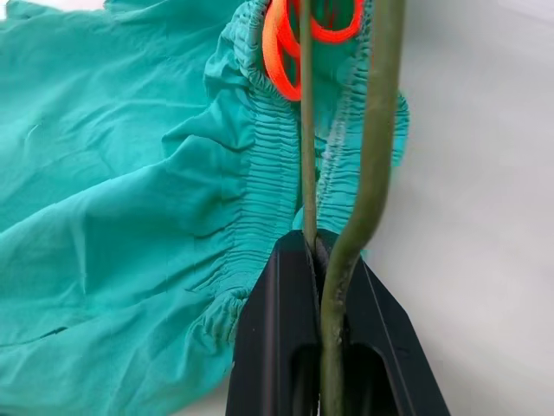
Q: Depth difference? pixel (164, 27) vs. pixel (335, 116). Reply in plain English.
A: About 8.1 cm further away.
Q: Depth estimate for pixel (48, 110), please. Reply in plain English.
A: Estimated at 18.1 cm.
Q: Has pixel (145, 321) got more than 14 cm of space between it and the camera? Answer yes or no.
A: no
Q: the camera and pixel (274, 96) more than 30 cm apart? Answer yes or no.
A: no
